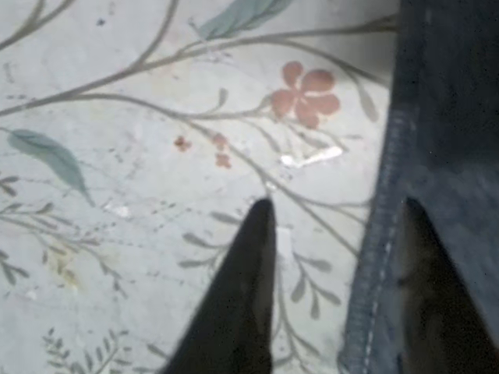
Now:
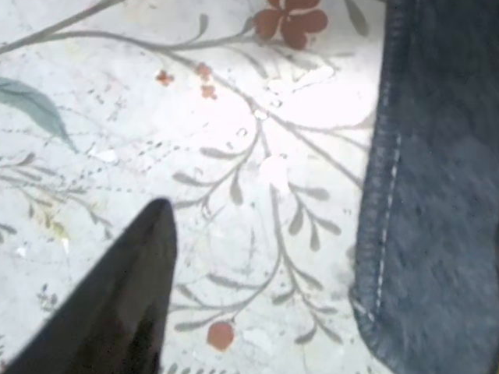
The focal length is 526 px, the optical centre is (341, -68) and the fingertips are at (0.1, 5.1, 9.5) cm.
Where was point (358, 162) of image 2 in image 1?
[358, 238]
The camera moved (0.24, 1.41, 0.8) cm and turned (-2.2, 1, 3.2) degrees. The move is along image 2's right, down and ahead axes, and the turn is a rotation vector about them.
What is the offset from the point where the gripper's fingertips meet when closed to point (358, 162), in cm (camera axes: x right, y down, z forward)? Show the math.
In image 1: (358, 238)
Lens distortion: small, but non-square pixels can throw off triangulation
Estimated depth: about 12.0 cm
Right of the camera: about 0.4 cm
Down from the camera: about 4.9 cm
From the fingertips = (right, down, depth) - fingertips = (0.4, 4.9, 12.0) - (0.1, 5.1, 9.5) = (0.3, -0.2, 2.5) cm
Between the fingers? no
